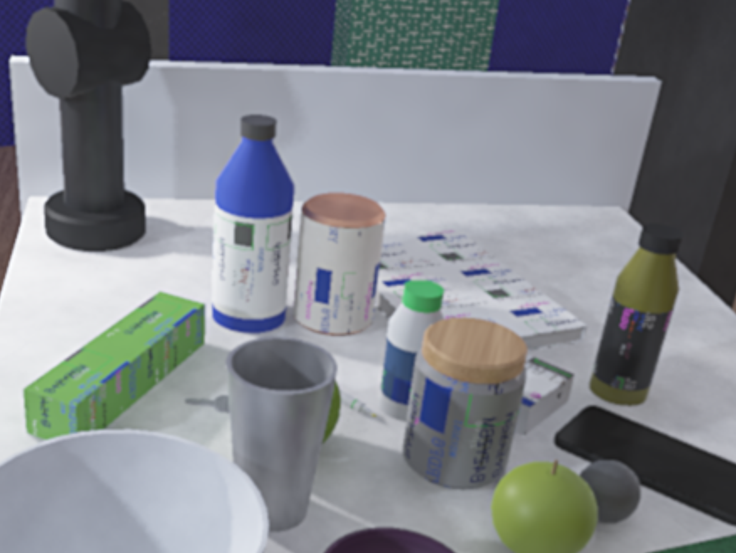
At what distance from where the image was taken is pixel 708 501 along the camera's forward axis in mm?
702

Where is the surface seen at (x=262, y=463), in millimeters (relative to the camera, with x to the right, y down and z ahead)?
(-65, 115, 600)

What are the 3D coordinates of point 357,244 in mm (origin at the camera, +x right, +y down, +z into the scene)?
(-10, -26, 840)

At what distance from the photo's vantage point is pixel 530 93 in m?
1.165

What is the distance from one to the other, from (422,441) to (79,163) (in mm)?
484

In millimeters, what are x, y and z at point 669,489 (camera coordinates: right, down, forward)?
(213, 152, 711)

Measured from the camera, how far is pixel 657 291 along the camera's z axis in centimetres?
78.1

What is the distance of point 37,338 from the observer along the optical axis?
82.0 centimetres

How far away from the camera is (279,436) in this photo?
589 millimetres

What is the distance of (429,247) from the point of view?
1037 mm

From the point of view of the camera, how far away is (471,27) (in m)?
2.340

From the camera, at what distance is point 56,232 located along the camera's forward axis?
982mm

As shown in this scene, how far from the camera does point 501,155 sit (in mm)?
1192
